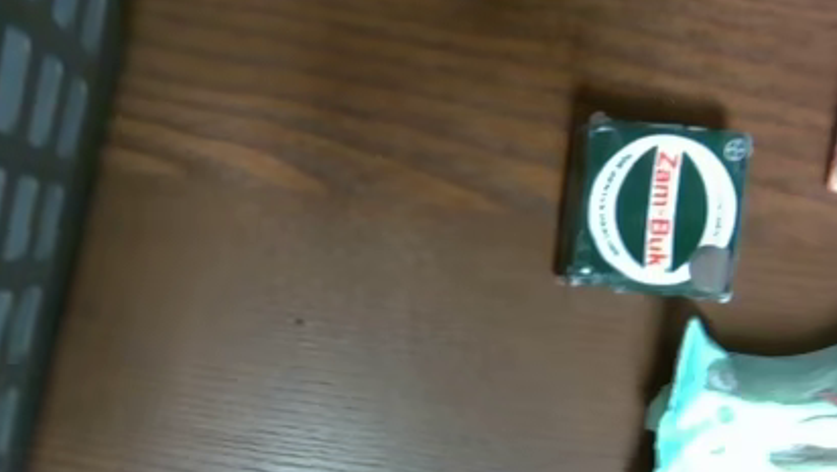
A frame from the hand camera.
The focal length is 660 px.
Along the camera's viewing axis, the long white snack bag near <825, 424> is 239 mm out.
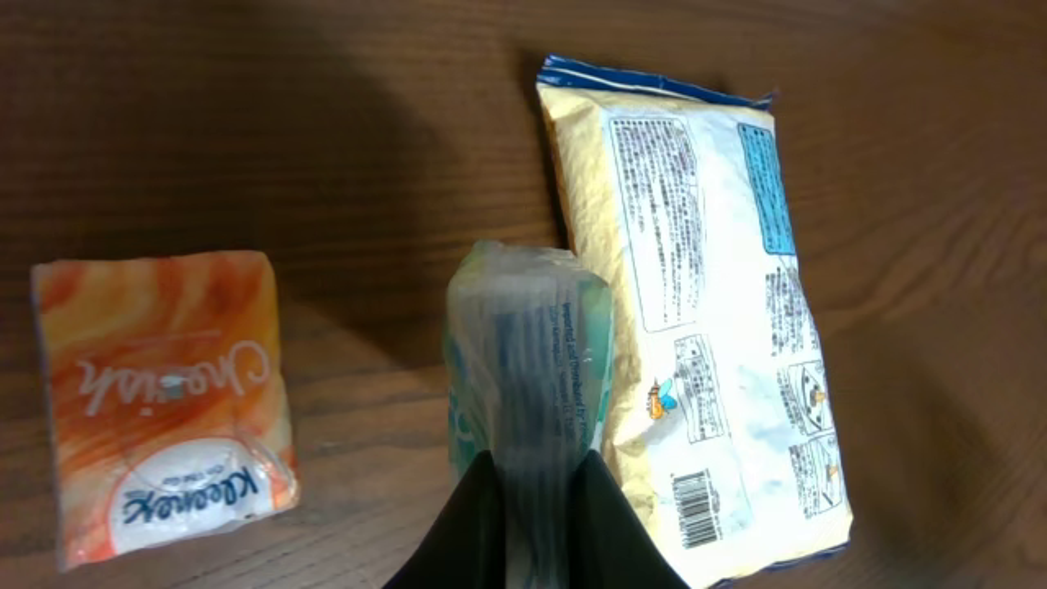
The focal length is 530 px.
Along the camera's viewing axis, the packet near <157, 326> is 130 mm out.
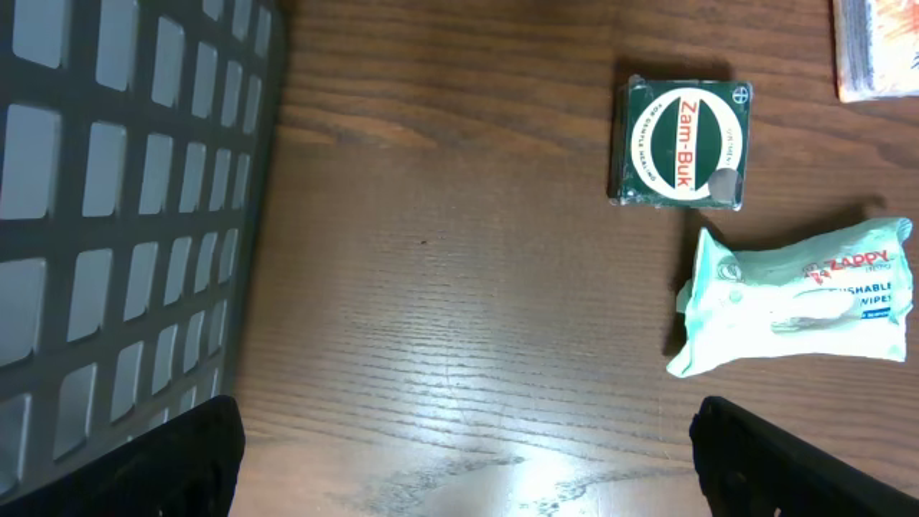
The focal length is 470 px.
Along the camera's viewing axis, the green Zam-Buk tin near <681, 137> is 232 mm out.
